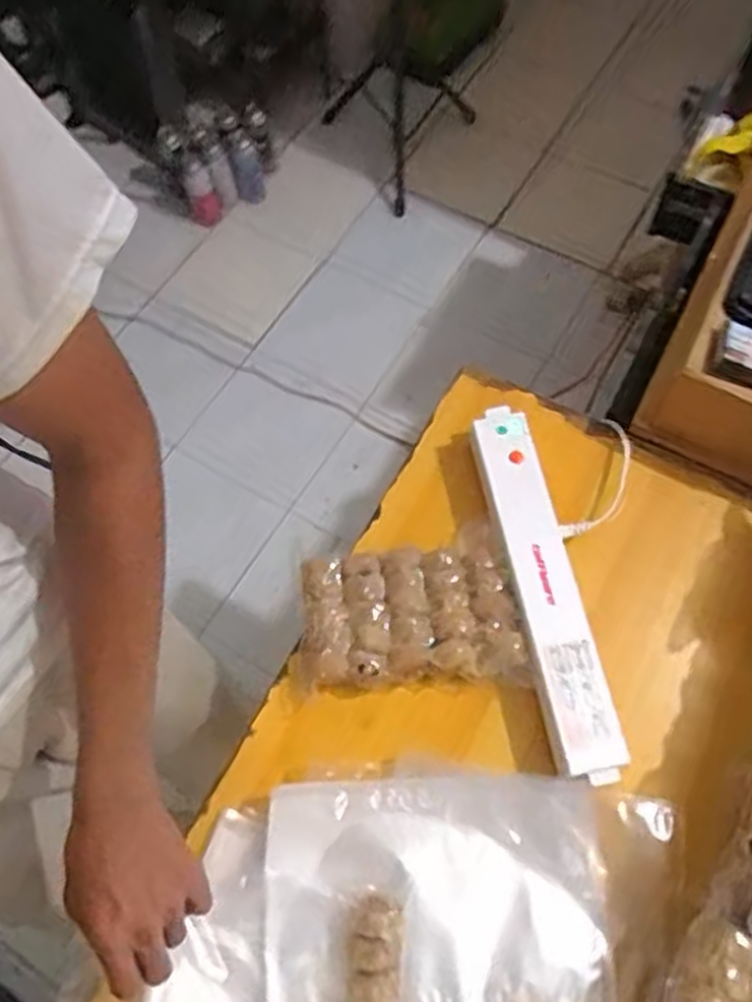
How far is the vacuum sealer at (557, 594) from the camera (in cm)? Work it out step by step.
Endpoints: (487, 409), (600, 784)
Actual span ≈ 36.2 cm
Span in the image = √((600 − 487)² + (784 − 409)²) = 392 px
Focal length ≈ 760 px
Distance = focal length × actual span ÷ span in the image = 760 × 36.2 ÷ 392 = 70.2 cm
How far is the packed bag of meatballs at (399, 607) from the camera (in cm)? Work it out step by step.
Endpoints: (295, 654), (529, 654)
Actual span ≈ 21.8 cm
Span in the image = 529 − 295 = 234 px
Distance = focal length × actual span ÷ span in the image = 760 × 21.8 ÷ 234 = 70.8 cm
